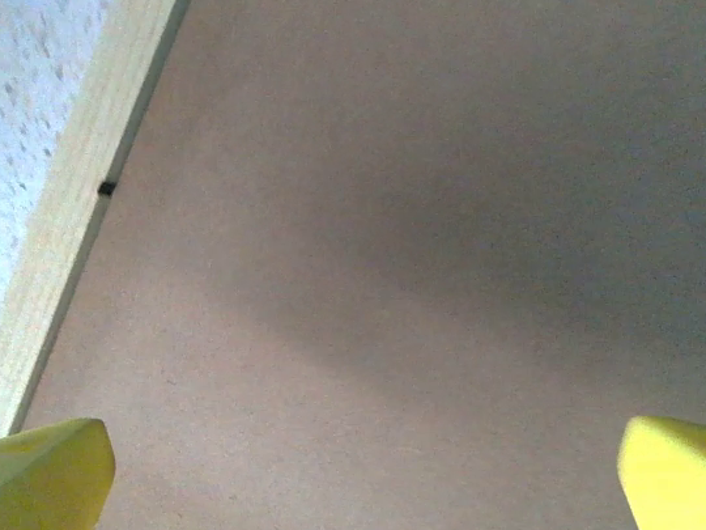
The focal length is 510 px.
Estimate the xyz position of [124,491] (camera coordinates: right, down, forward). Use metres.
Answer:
(-0.074, 0.073, 0.166)

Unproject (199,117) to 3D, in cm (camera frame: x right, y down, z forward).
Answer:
(-4.6, -4.4, 15.2)

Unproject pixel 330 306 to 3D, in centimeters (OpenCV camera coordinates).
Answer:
(-0.7, 1.2, 14.8)

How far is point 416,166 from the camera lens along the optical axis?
14.2 centimetres

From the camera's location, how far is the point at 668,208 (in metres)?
0.130

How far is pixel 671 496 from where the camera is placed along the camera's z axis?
0.079 m

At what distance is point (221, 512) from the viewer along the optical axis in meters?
0.160

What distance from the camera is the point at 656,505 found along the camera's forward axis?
8.3cm

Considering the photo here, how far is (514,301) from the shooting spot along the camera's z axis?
0.455 ft

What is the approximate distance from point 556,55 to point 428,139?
0.040 metres

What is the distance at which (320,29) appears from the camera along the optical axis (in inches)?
5.62

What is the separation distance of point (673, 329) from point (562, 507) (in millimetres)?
57

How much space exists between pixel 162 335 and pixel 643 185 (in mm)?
144

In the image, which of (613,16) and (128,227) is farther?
(128,227)

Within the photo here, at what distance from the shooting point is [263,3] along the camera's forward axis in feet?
0.474

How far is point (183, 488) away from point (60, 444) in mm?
92

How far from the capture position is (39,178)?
0.569 feet

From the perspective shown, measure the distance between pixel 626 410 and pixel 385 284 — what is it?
72mm

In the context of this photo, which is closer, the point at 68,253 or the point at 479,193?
the point at 479,193

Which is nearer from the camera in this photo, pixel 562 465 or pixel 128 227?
pixel 562 465

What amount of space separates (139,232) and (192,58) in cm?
5.5
